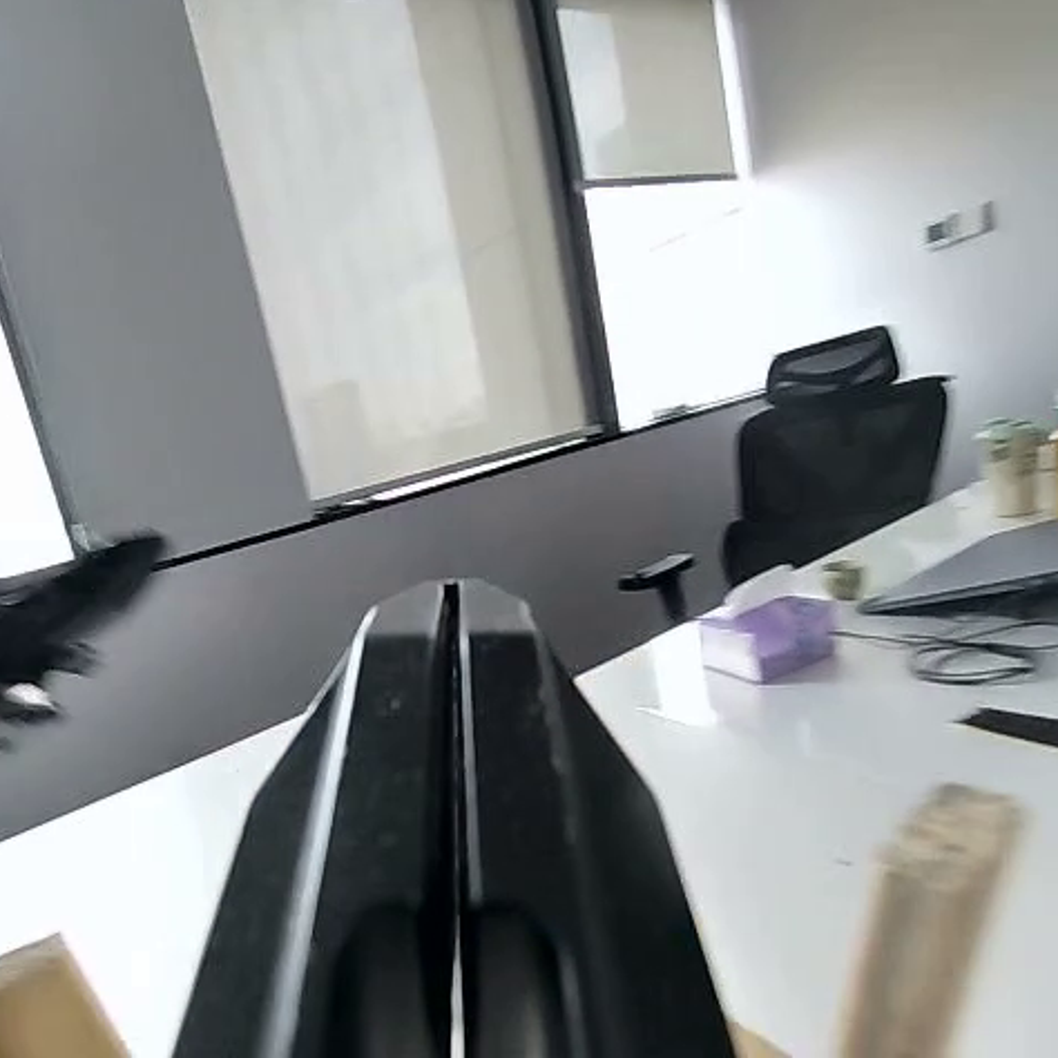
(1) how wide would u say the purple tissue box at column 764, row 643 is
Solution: roughly 8.0 centimeters
